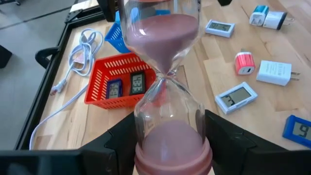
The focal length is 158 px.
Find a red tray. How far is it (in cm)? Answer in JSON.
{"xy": [104, 83], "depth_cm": 36.5}
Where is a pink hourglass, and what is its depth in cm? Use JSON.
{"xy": [168, 83], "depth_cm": 7.5}
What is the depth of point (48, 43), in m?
2.22
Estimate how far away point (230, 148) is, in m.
0.07
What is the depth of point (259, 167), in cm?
5.2
